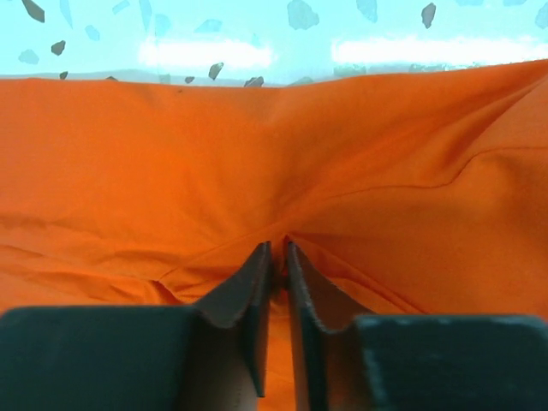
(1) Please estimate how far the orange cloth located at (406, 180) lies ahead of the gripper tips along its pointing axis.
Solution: 1.2 cm
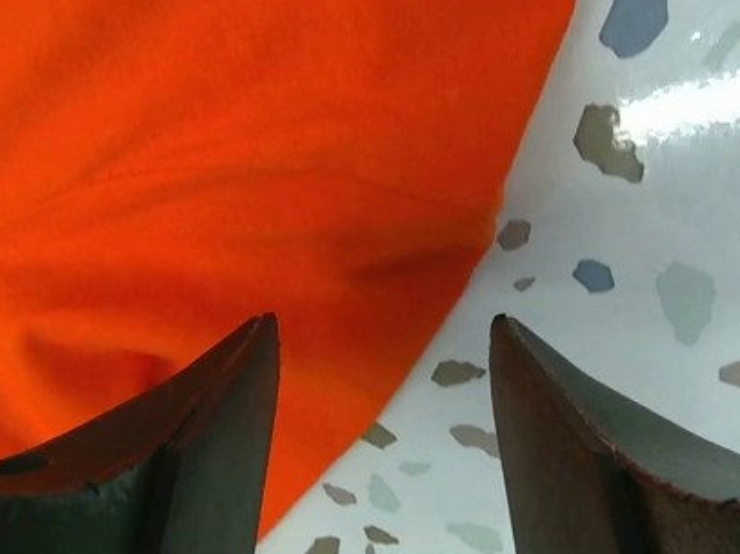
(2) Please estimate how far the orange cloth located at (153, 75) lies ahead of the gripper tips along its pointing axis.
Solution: 4.5 cm
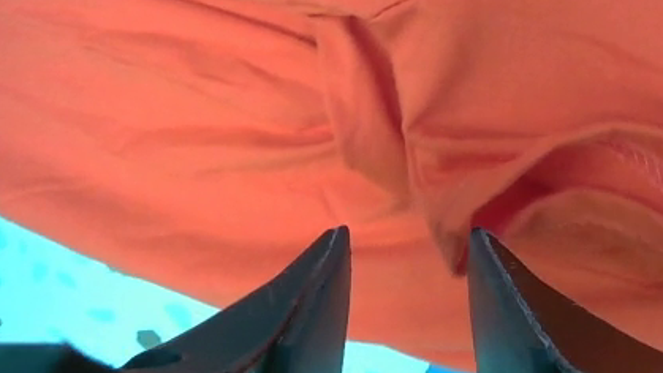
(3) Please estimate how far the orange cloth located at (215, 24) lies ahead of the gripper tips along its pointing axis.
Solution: 9.6 cm
